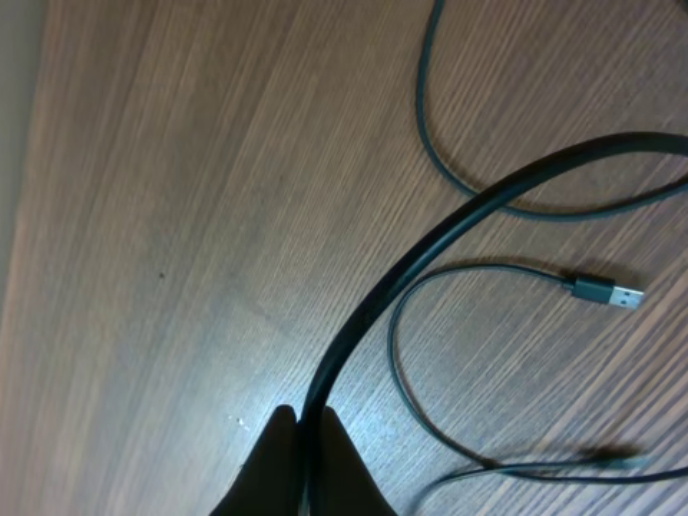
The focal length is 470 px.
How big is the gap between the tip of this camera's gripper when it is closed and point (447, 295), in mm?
200

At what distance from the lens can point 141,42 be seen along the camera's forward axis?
35.3 centimetres

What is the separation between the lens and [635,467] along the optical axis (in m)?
0.26

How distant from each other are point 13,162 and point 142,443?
1.039 ft

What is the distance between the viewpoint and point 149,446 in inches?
16.92

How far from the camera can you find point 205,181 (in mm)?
347

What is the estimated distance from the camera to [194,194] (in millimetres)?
354

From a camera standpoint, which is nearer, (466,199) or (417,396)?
(466,199)

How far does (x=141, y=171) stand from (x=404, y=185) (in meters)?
0.23

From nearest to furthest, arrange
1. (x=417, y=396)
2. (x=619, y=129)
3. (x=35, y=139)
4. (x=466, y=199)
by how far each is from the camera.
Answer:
(x=619, y=129), (x=466, y=199), (x=417, y=396), (x=35, y=139)

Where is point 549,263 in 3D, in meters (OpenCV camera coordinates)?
(0.109, 0.003, 0.256)

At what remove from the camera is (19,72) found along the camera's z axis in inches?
16.40

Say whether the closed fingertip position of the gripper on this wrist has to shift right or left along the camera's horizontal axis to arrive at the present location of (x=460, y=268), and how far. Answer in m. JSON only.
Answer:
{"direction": "right", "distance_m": 0.075}

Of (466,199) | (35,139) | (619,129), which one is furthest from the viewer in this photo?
(35,139)

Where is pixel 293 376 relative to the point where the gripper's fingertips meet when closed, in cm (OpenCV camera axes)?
(-3.0, 5.3, 24.8)

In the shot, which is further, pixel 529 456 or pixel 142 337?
pixel 142 337

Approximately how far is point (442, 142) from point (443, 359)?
5.08 inches

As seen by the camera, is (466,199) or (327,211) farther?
(327,211)

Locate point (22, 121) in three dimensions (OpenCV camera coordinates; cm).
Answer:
(-32.2, -13.7, 43.7)

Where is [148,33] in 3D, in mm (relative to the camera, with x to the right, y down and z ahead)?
(-152, -175, 348)

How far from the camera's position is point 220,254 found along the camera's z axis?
352mm

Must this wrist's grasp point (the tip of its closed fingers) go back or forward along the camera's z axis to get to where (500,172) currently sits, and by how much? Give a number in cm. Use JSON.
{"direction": "forward", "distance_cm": 16.4}

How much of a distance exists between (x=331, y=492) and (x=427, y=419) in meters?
0.26

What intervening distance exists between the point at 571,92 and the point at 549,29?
33 millimetres

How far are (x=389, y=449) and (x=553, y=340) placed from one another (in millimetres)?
131

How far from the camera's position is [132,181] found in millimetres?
381

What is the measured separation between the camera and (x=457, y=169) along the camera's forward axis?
0.877ft
